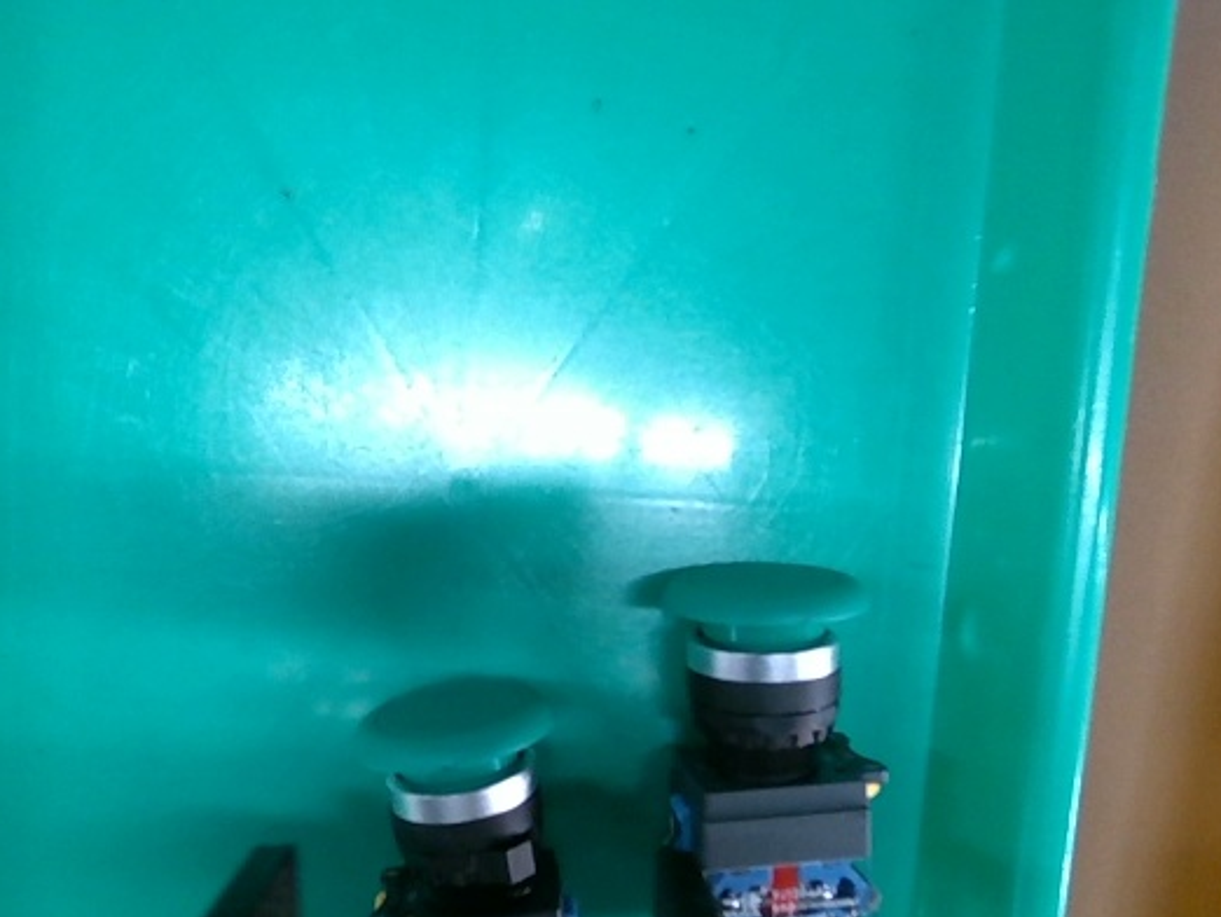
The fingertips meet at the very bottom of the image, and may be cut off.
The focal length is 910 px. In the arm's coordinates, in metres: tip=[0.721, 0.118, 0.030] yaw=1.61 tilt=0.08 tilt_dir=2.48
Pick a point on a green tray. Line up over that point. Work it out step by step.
Green tray: pixel (492, 354)
Spot straight below the gripper: (482, 880)
Error right in the picture ≈ 0.003 m
Error up in the picture ≈ 0.102 m
Picture right, in the arm's axes = (cos(yaw), sin(yaw)) = (cos(1.61), sin(1.61)) = (-0.039, 0.999)
Picture up, in the arm's axes = (-sin(yaw), cos(yaw)) = (-0.999, -0.039)
Move = error right × picture right + error up × picture up = 0.003 × (-0.039, 0.999) + 0.102 × (-0.999, -0.039) = (-0.102, -0.001) m
Target = tip + move = (0.721, 0.118) + (-0.102, -0.001) = (0.619, 0.117) m
Length of the move = √((-0.102)² + (-0.001)²) = 0.102 m
Lined up already (within 0.02 m)? 0.102 ≥ 0.02, so no
